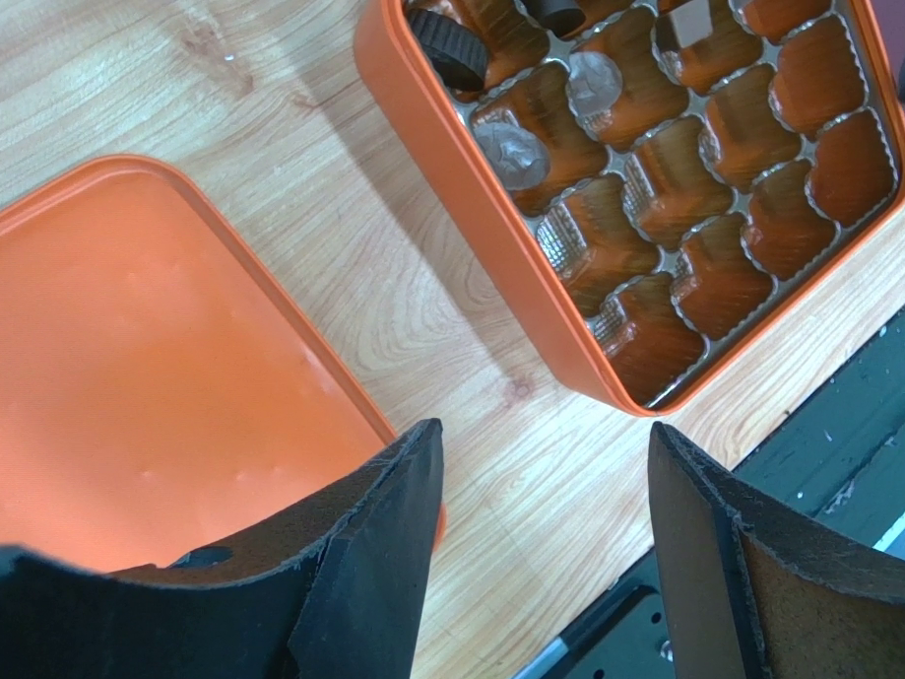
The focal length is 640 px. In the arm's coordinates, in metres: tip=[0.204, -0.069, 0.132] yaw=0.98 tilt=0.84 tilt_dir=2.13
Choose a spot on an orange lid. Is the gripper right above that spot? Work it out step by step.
Orange lid: pixel (103, 370)
Where the gripper would land: (419, 369)
Offset right in the image ≈ -0.110 m
Offset up in the image ≈ 0.006 m
Image right, in the arm's axes = (cos(yaw), sin(yaw)) = (cos(0.98), sin(0.98)) = (0.557, 0.830)
Image up, in the arm's axes = (-sin(yaw), cos(yaw)) = (-0.830, 0.557)
Move = offset right · image right + offset up · image up = -0.110 · (0.557, 0.830) + 0.006 · (-0.830, 0.557) = (-0.066, -0.088) m
Target = tip + move = (0.204, -0.069) + (-0.066, -0.088) = (0.138, -0.157) m
Length of the move = √((-0.066)² + (-0.088)²) = 0.110 m
Lined up (within 0.02 m)? 0.110 ≥ 0.02, so no
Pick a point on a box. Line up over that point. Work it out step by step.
Box: pixel (500, 223)
Where the gripper would land: (419, 369)
Offset right in the image ≈ 0.016 m
Offset up in the image ≈ 0.057 m
Image right, in the arm's axes = (cos(yaw), sin(yaw)) = (cos(0.98), sin(0.98)) = (0.557, 0.830)
Image up, in the arm's axes = (-sin(yaw), cos(yaw)) = (-0.830, 0.557)
Move = offset right · image right + offset up · image up = 0.016 · (0.557, 0.830) + 0.057 · (-0.830, 0.557) = (-0.038, 0.045) m
Target = tip + move = (0.204, -0.069) + (-0.038, 0.045) = (0.166, -0.024) m
Length of the move = √((-0.038)² + 0.045²) = 0.059 m
Lined up before moving (within 0.02 m)? 0.059 ≥ 0.02, so no
